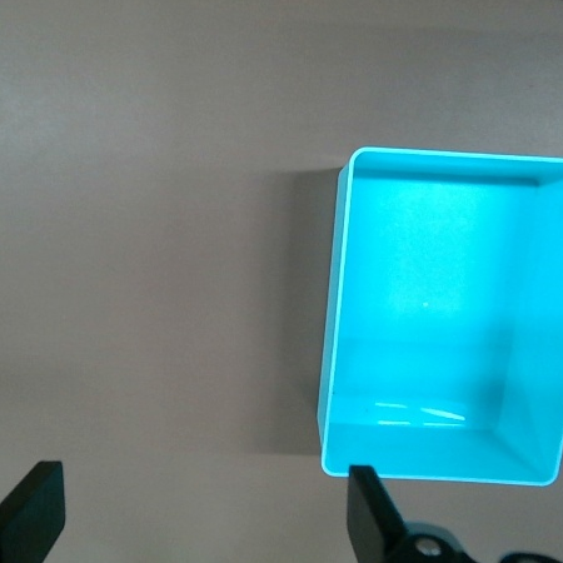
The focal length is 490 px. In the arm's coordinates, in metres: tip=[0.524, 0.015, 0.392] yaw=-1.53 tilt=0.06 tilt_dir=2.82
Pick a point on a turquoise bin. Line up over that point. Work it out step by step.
Turquoise bin: at (466, 264)
Going straight down, the gripper lands at: (235, 299)
Gap right in the image: about 0.238 m
Gap up in the image: about 0.031 m
Image right, in the arm's axes = (cos(yaw), sin(yaw)) = (cos(-1.53), sin(-1.53)) = (0.041, -0.999)
Image up, in the arm's axes = (-sin(yaw), cos(yaw)) = (0.999, 0.041)
Move = gap right * image right + gap up * image up = 0.238 * (0.041, -0.999) + 0.031 * (0.999, 0.041) = (0.041, -0.236) m
Goal = tip + move = (0.524, 0.015) + (0.041, -0.236) = (0.565, -0.221) m
Distance to move = sqrt(0.041^2 + (-0.236)^2) = 0.240 m
Lined up already (within 0.02 m)? 0.240 >= 0.02, so no
